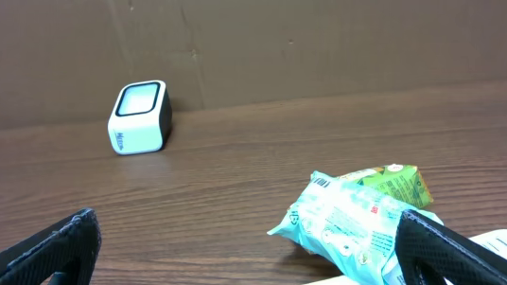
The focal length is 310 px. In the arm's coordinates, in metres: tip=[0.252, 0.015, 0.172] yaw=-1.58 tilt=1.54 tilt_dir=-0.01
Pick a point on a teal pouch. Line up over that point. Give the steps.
Teal pouch: at (341, 218)
Where the gripper would land: below the picture
Offset right in the picture ≈ 0.061 m
Offset up in the picture ≈ 0.121 m
Picture right, in the arm's axes = (cos(yaw), sin(yaw)) = (cos(-1.58), sin(-1.58)) = (-0.009, -1.000)
Picture up, in the arm's axes = (-sin(yaw), cos(yaw)) = (1.000, -0.009)
Move = offset right × picture right + offset up × picture up = 0.061 × (-0.009, -1.000) + 0.121 × (1.000, -0.009) = (0.120, -0.062) m
Target = tip + move = (0.252, 0.015) + (0.120, -0.062) = (0.372, -0.047) m
Distance to move = √(0.120² + (-0.062)²) = 0.135 m
Lined up to begin with (within 0.02 m)? 0.135 ≥ 0.02, so no
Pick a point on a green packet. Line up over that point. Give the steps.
Green packet: at (396, 179)
Where the gripper would land: below the picture
Offset right in the picture ≈ 0.125 m
Offset up in the picture ≈ 0.166 m
Picture right, in the arm's axes = (cos(yaw), sin(yaw)) = (cos(-1.58), sin(-1.58)) = (-0.009, -1.000)
Picture up, in the arm's axes = (-sin(yaw), cos(yaw)) = (1.000, -0.009)
Move = offset right × picture right + offset up × picture up = 0.125 × (-0.009, -1.000) + 0.166 × (1.000, -0.009) = (0.165, -0.126) m
Target = tip + move = (0.252, 0.015) + (0.165, -0.126) = (0.417, -0.111) m
Distance to move = √(0.165² + (-0.126)²) = 0.208 m
Lined up to begin with (within 0.02 m)? 0.208 ≥ 0.02, so no
